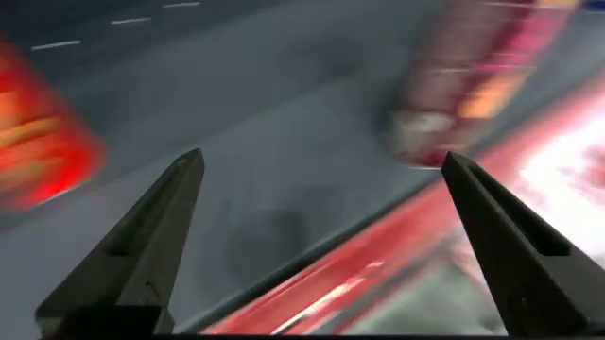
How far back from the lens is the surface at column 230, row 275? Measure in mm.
217mm
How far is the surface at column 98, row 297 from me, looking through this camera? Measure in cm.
6.7cm
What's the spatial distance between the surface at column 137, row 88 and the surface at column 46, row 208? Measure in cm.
14.0cm
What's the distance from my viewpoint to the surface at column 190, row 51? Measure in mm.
345mm
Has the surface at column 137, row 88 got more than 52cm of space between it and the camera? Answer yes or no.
No
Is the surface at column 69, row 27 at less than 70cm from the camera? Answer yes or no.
Yes
